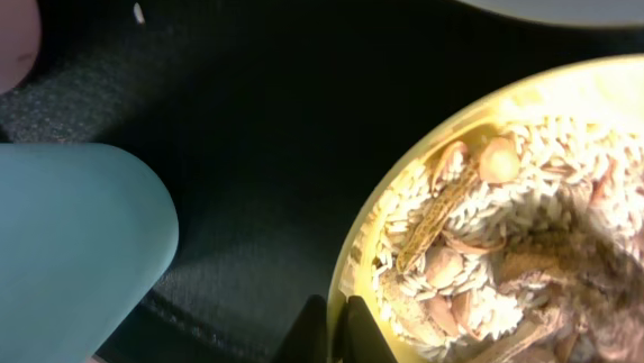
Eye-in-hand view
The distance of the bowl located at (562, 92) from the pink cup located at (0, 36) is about 17 centimeters.
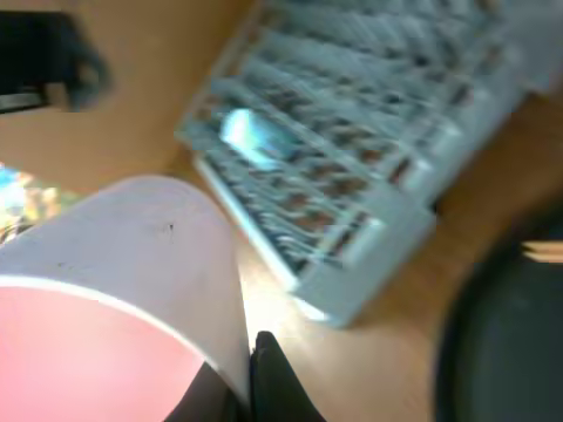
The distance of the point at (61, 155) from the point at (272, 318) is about 65 centimeters.
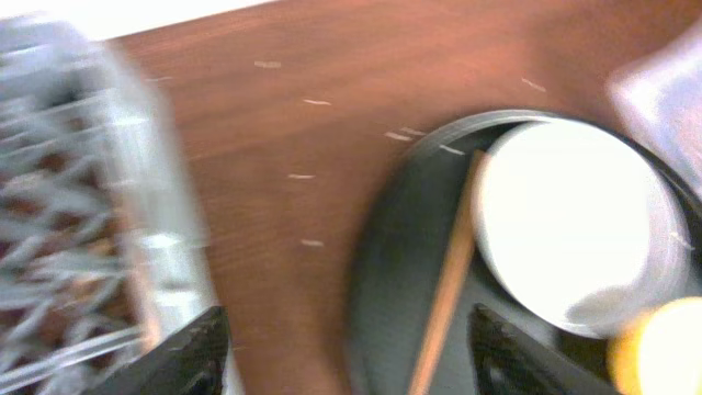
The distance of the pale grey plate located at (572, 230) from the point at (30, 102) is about 49 centimeters.
